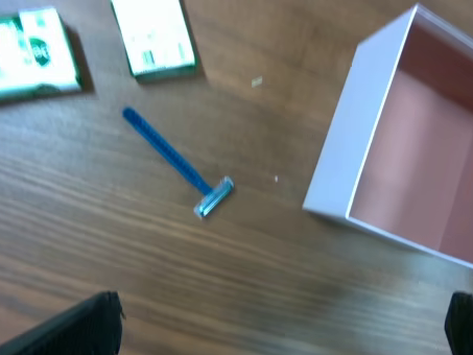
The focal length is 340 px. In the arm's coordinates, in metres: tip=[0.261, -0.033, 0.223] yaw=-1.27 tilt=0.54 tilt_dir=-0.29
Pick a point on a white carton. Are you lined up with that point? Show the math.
White carton: pixel (155, 38)
Where the gripper would land: (205, 220)
Offset right in the image ≈ -0.045 m
Offset up in the image ≈ 0.156 m
Image right, in the arm's axes = (cos(yaw), sin(yaw)) = (cos(-1.27), sin(-1.27)) = (0.296, -0.955)
Image up, in the arm's axes = (-sin(yaw), cos(yaw)) = (0.955, 0.296)
Move = offset right × image right + offset up × image up = -0.045 × (0.296, -0.955) + 0.156 × (0.955, 0.296) = (0.136, 0.089) m
Target = tip + move = (0.261, -0.033) + (0.136, 0.089) = (0.397, 0.056) m
Distance to move = √(0.136² + 0.089²) = 0.163 m
Lined up (within 0.02 m)? 0.163 ≥ 0.02, so no
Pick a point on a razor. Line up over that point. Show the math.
Razor: pixel (175, 165)
Where the gripper would land: (205, 220)
Offset right in the image ≈ -0.027 m
Offset up in the image ≈ 0.051 m
Image right, in the arm's axes = (cos(yaw), sin(yaw)) = (cos(-1.27), sin(-1.27)) = (0.296, -0.955)
Image up, in the arm's axes = (-sin(yaw), cos(yaw)) = (0.955, 0.296)
Move = offset right × image right + offset up × image up = -0.027 × (0.296, -0.955) + 0.051 × (0.955, 0.296) = (0.041, 0.041) m
Target = tip + move = (0.261, -0.033) + (0.041, 0.041) = (0.302, 0.008) m
Distance to move = √(0.041² + 0.041²) = 0.058 m
Lined up already (within 0.02 m)? 0.058 ≥ 0.02, so no
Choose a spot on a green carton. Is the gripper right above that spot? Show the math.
Green carton: pixel (14, 55)
Where the gripper would land: (205, 220)
Offset right in the image ≈ -0.142 m
Offset up in the image ≈ 0.129 m
Image right, in the arm's axes = (cos(yaw), sin(yaw)) = (cos(-1.27), sin(-1.27)) = (0.296, -0.955)
Image up, in the arm's axes = (-sin(yaw), cos(yaw)) = (0.955, 0.296)
Move = offset right × image right + offset up × image up = -0.142 × (0.296, -0.955) + 0.129 × (0.955, 0.296) = (0.081, 0.174) m
Target = tip + move = (0.261, -0.033) + (0.081, 0.174) = (0.342, 0.141) m
Distance to move = √(0.081² + 0.174²) = 0.192 m
Lined up (within 0.02 m)? 0.192 ≥ 0.02, so no
